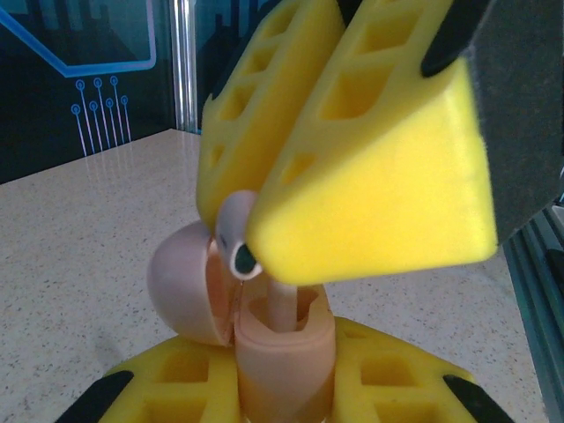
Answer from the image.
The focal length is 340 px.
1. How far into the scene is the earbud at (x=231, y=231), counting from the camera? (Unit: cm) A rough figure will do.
Its depth is about 6 centimeters.
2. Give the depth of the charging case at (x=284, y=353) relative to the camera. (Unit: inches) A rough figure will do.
Roughly 2 inches from the viewpoint.
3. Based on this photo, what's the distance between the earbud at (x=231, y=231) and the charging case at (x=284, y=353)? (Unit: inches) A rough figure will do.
roughly 1 inch
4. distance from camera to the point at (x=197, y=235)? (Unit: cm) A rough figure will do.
Approximately 7 centimeters.
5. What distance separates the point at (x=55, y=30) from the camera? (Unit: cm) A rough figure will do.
Roughly 54 centimeters.
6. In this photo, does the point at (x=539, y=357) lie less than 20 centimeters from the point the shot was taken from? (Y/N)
N.
